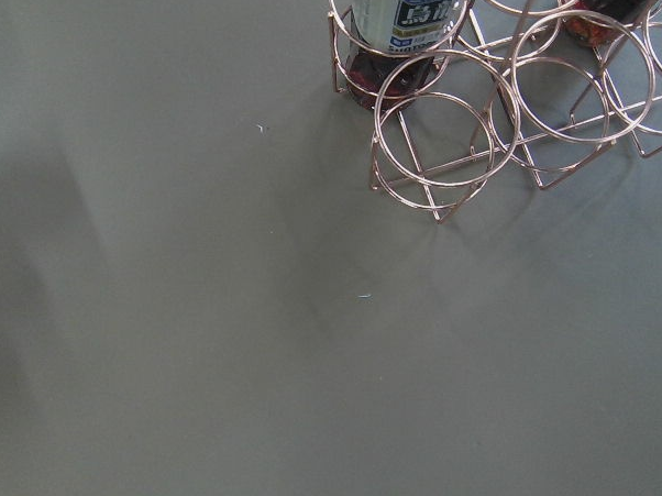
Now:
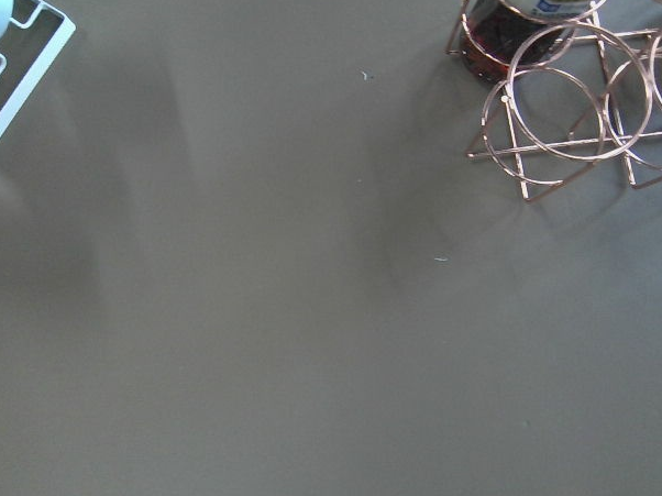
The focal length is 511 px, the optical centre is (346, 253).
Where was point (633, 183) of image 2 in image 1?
[541, 184]
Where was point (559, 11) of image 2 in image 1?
[413, 44]
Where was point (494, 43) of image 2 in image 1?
[372, 78]
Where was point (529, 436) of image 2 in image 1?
[483, 455]
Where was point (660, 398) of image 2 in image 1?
[606, 392]
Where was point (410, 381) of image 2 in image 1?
[356, 422]
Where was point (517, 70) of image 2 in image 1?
[399, 100]
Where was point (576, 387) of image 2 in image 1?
[522, 397]
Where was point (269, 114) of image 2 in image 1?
[173, 183]
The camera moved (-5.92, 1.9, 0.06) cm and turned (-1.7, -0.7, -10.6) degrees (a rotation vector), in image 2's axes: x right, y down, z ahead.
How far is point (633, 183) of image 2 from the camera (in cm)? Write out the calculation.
Same point in image 1: (541, 184)
Lens distortion: small
Without the rotation = (541, 184) rotated by (1.7, 0.7, 10.6) degrees = (560, 206)
Disparity in x = 560 - 633 = -73 px
Pixels from centre = 560 - 346 = 214 px
Depth = (focal length · move right - pixels from centre · move ahead) / disparity = (511 · (-5.92) - 214 · 0.06) / (-73) = (-3025.12 - 12.84) / (-73) = -3037.96 / (-73) = 41.6 cm
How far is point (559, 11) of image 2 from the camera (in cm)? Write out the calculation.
Same point in image 1: (413, 44)
Lens distortion: small
Without the rotation = (413, 44) rotated by (1.7, 0.7, 10.6) degrees = (459, 42)
Disparity in x = 459 - 559 = -100 px
Pixels from centre = 459 - 346 = 113 px
Depth = (focal length · move right - pixels from centre · move ahead) / disparity = (511 · (-5.92) - 113 · 0.06) / (-100) = (-3025.12 - 6.78) / (-100) = -3031.9 / (-100) = 30.3 cm
